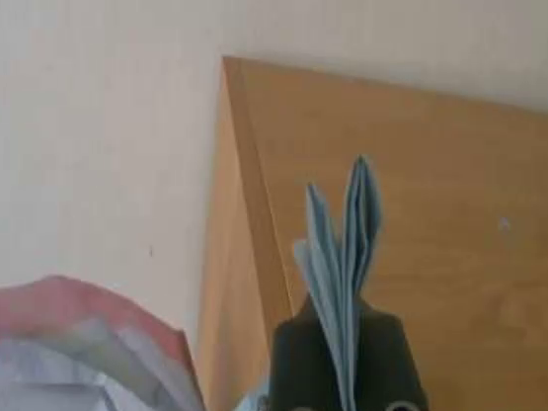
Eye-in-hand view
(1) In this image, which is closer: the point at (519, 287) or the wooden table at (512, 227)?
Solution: It's the point at (519, 287).
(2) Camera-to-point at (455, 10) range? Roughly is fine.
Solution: Maybe 0.45 m.
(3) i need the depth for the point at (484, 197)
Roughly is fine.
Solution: The depth is 0.32 m.
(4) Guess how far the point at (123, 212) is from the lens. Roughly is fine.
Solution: About 0.46 m from the camera.
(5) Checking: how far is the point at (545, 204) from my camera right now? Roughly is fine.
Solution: Maybe 0.33 m.
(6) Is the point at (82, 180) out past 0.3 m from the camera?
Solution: Yes.
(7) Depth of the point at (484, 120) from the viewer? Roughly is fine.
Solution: 0.43 m, roughly.
